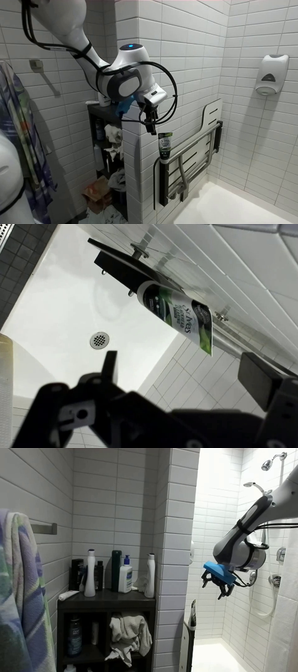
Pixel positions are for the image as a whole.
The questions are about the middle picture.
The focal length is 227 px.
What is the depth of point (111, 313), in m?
1.31
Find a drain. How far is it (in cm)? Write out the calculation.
Location: (100, 341)
Opposite edges: (89, 340), (109, 340)
Size in pixels = 109 - 89 = 20 px
True size ≈ 11.7 cm
Depth = focal length × true size / size in pixels = 227 × 11.7 / 20 = 132.8 cm
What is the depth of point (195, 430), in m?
0.08
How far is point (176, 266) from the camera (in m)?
0.59
